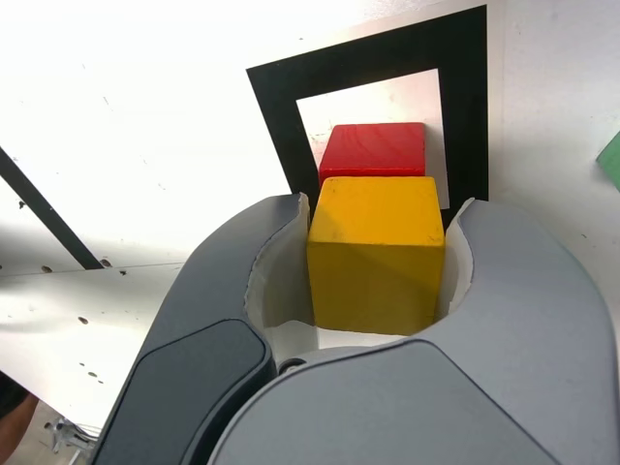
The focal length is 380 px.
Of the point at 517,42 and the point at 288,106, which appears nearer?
the point at 517,42

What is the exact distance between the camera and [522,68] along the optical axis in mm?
144

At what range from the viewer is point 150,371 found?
6.8 cm

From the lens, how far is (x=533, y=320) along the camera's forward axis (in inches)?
2.54

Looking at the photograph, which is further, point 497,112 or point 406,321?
point 497,112

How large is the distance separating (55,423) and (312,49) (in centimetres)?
341.2

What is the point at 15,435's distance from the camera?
1.092m

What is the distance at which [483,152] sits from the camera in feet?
0.555

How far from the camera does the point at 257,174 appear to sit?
20.2 cm

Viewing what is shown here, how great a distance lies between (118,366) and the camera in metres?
0.398

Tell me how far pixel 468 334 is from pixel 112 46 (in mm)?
190

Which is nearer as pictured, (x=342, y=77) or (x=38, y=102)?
(x=342, y=77)

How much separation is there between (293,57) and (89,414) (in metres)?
0.576

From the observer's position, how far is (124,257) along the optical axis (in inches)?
10.71

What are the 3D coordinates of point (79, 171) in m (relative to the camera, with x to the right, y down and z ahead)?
(-0.138, -0.037, 0.227)

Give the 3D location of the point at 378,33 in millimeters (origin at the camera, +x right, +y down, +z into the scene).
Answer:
(28, -78, 147)

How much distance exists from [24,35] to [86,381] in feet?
1.313

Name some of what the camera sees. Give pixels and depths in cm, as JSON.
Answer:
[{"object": "yellow cube", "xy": [375, 253], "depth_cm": 10.8}, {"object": "red cube", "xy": [373, 151], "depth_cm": 15.0}]
